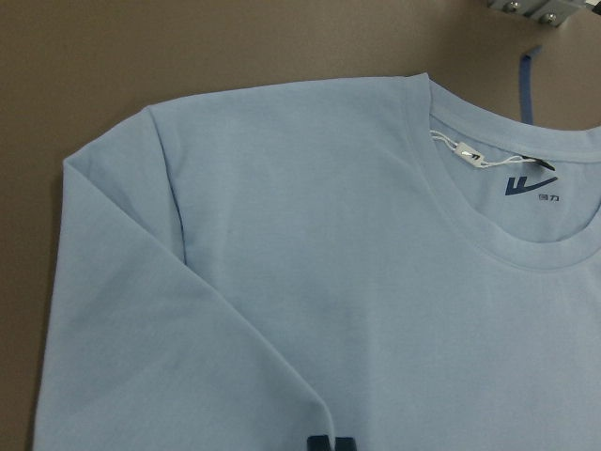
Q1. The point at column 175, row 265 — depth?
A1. About 19.2 cm.

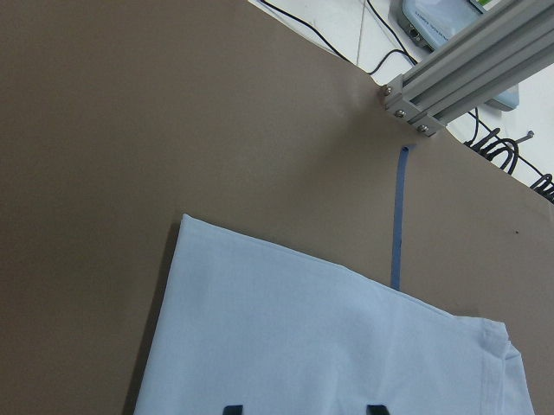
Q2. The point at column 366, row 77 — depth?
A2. About 40.3 cm.

